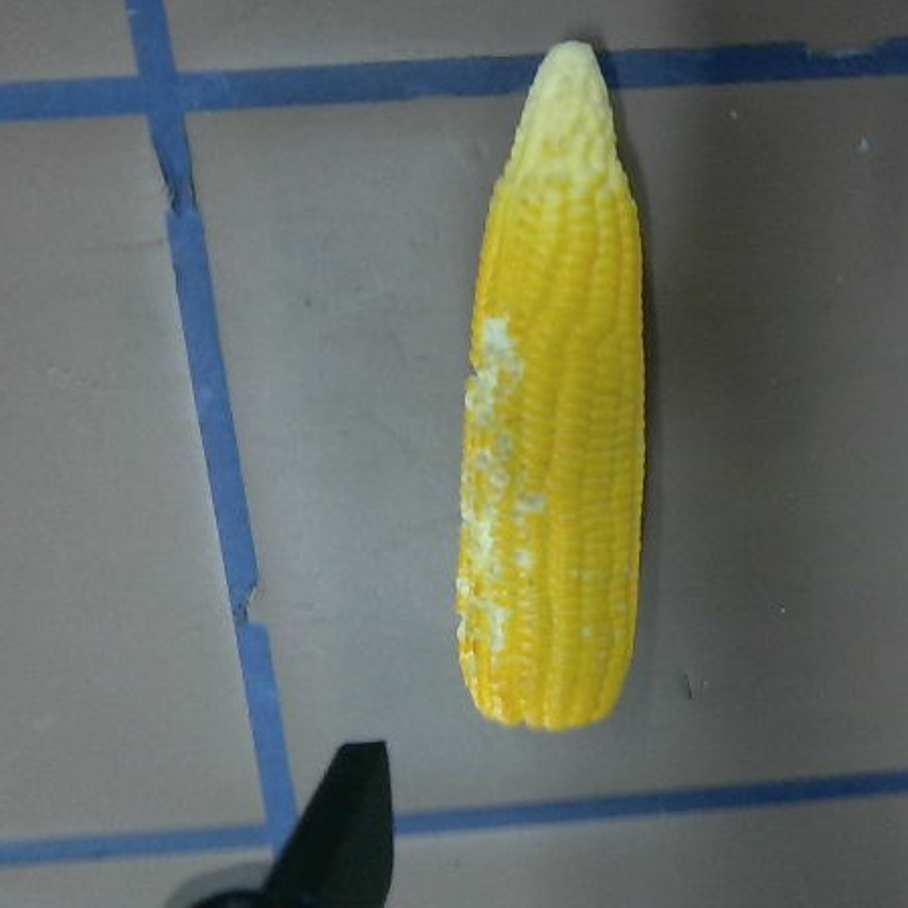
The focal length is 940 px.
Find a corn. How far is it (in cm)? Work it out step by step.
Pixel: (553, 472)
Endpoints: (540, 726), (574, 44)
Apparent span = √((574 − 540)² + (726 − 44)²) = 683 px
Physical span ≈ 18.3 cm
Depth = focal length × physical span / apparent span = 940 × 18.3 / 683 = 25.2 cm
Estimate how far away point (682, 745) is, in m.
0.321
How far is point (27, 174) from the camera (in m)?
0.254
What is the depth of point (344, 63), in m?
0.251
